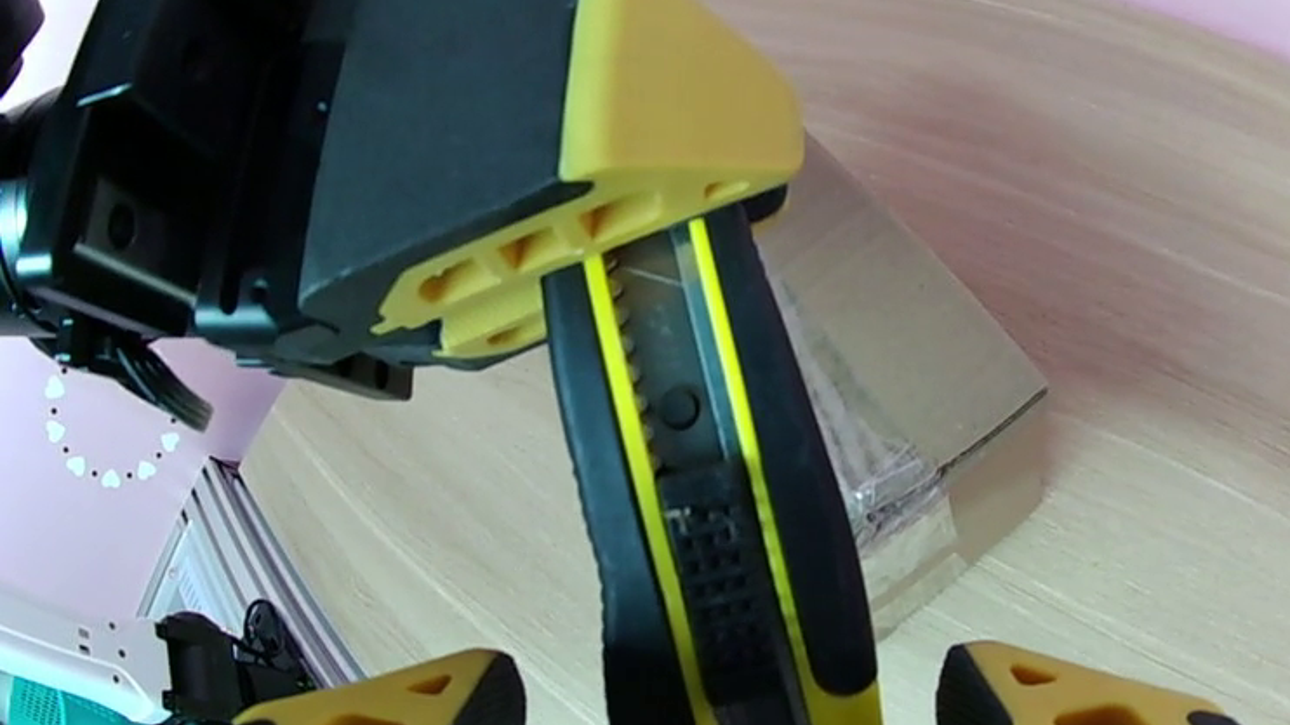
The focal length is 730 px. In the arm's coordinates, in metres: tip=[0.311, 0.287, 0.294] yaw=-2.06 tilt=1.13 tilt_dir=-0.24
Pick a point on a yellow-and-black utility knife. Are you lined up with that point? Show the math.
Yellow-and-black utility knife: at (713, 527)
Where the gripper would land, going straight down: (734, 683)
Error right in the picture ≈ 0.002 m
Error up in the picture ≈ 0.019 m
Picture right, in the arm's axes = (cos(yaw), sin(yaw)) = (cos(-2.06), sin(-2.06)) = (-0.470, -0.883)
Picture up, in the arm's axes = (-sin(yaw), cos(yaw)) = (0.883, -0.470)
Move = error right × picture right + error up × picture up = 0.002 × (-0.470, -0.883) + 0.019 × (0.883, -0.470) = (0.016, -0.011) m
Goal = tip + move = (0.311, 0.287) + (0.016, -0.011) = (0.327, 0.276) m
Length of the move = √(0.016² + (-0.011)²) = 0.019 m
Lined up (within 0.02 m)? 0.019 < 0.02, so yes
